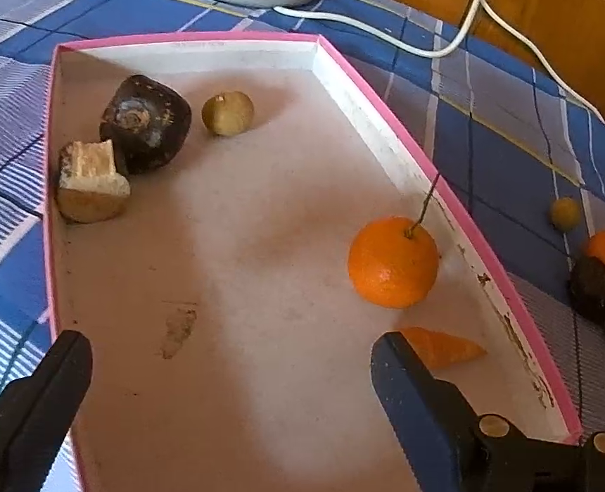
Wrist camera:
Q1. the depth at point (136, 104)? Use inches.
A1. 7.6in

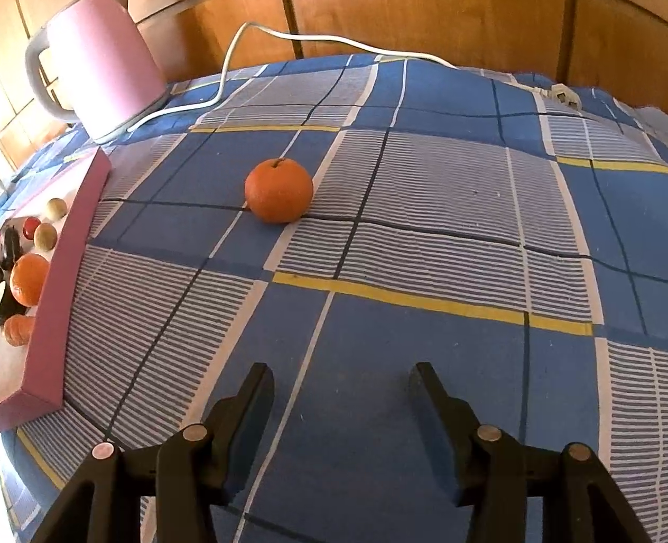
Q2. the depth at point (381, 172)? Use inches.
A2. 8.2in

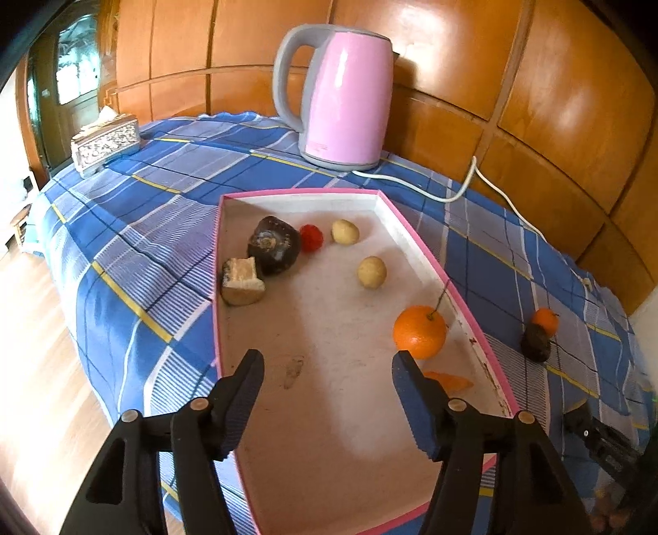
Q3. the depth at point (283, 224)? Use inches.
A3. 8.1in

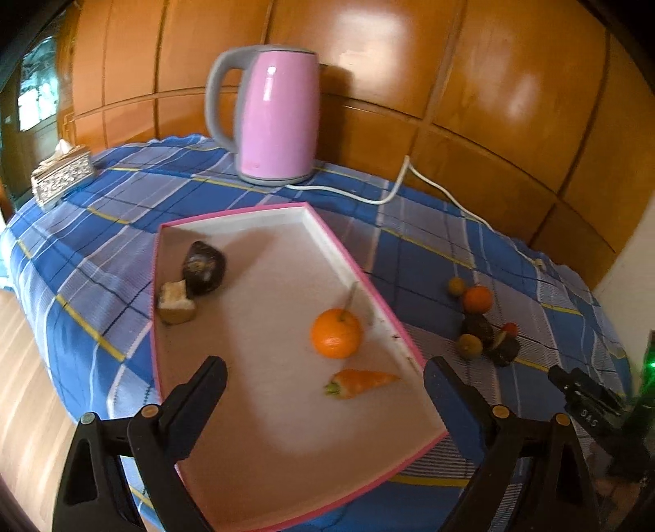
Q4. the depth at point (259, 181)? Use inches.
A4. 15.1in

